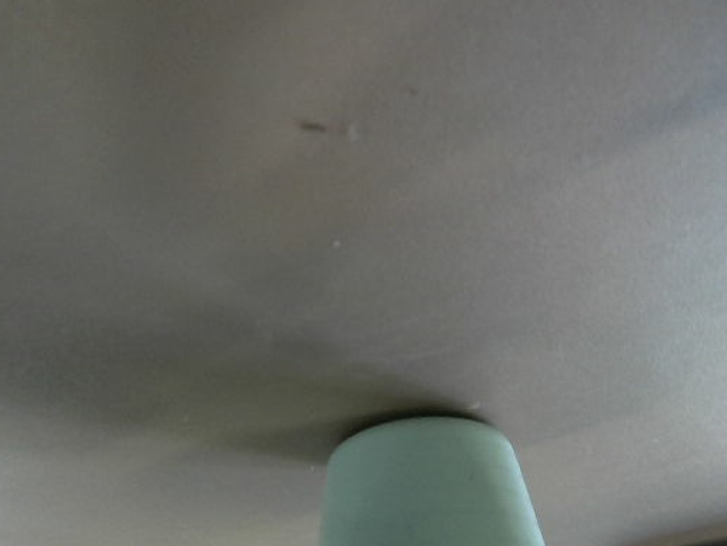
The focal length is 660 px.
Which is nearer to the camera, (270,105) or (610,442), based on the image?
(270,105)

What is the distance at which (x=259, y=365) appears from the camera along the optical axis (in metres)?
0.161

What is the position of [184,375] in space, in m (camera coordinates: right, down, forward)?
(-0.043, 0.025, 0.163)

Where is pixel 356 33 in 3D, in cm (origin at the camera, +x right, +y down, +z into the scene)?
(-0.1, -3.3, 8.9)

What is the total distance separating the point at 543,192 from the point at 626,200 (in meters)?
0.017

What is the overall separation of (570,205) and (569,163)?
1.1 cm

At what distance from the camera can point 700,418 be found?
0.208m

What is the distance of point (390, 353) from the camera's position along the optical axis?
162 millimetres

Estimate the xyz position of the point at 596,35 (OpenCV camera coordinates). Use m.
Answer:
(0.033, -0.034, 0.091)

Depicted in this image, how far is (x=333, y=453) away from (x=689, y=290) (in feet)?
0.366

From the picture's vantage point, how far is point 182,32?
0.088 metres

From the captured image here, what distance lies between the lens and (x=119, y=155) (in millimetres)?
105

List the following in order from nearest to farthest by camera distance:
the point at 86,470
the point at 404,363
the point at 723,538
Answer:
the point at 404,363 < the point at 86,470 < the point at 723,538

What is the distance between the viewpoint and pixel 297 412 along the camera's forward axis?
18.4 centimetres

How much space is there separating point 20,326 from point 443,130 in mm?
98

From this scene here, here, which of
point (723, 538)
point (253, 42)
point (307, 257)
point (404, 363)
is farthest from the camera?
point (723, 538)

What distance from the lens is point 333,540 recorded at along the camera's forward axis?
0.179 meters

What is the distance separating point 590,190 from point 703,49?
3.1 cm

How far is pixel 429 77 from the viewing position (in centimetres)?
9.6

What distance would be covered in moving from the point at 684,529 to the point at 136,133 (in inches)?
12.82

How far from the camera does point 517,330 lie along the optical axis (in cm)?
15.7

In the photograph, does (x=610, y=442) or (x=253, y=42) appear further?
(x=610, y=442)

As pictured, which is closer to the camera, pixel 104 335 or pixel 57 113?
pixel 57 113
